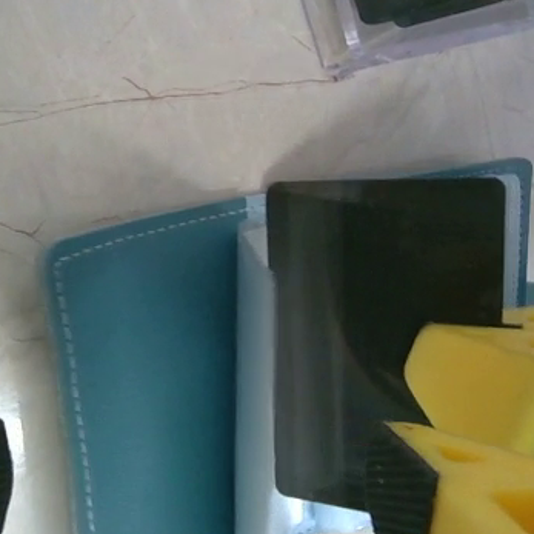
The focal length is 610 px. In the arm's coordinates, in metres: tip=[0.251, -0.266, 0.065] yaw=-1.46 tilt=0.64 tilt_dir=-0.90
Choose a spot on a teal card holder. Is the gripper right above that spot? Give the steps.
Teal card holder: pixel (148, 380)
Where the gripper would land: (75, 366)
Gap right in the picture: about 0.017 m
Gap up in the picture: about -0.007 m
Picture right, in the arm's axes = (cos(yaw), sin(yaw)) = (cos(-1.46), sin(-1.46)) = (0.111, -0.994)
Picture up, in the arm's axes = (-sin(yaw), cos(yaw)) = (0.994, 0.111)
Move = gap right * picture right + gap up * picture up = 0.017 * (0.111, -0.994) + (-0.007) * (0.994, 0.111) = (-0.005, -0.018) m
New position = tip + move = (0.251, -0.266) + (-0.005, -0.018) = (0.246, -0.284) m
Distance to move = sqrt((-0.005)^2 + (-0.018)^2) = 0.019 m
Lined up (within 0.02 m)? 0.019 < 0.02, so yes
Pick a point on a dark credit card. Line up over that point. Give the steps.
Dark credit card: pixel (385, 319)
Where the gripper would land: (75, 366)
Gap right in the picture: about 0.069 m
Gap up in the picture: about 0.005 m
Picture right, in the arm's axes = (cos(yaw), sin(yaw)) = (cos(-1.46), sin(-1.46)) = (0.111, -0.994)
Picture up, in the arm's axes = (-sin(yaw), cos(yaw)) = (0.994, 0.111)
Move = gap right * picture right + gap up * picture up = 0.069 * (0.111, -0.994) + 0.005 * (0.994, 0.111) = (0.013, -0.068) m
New position = tip + move = (0.251, -0.266) + (0.013, -0.068) = (0.264, -0.334) m
Distance to move = sqrt(0.013^2 + (-0.068)^2) = 0.069 m
Lined up before moving (within 0.02 m)? 0.069 >= 0.02, so no
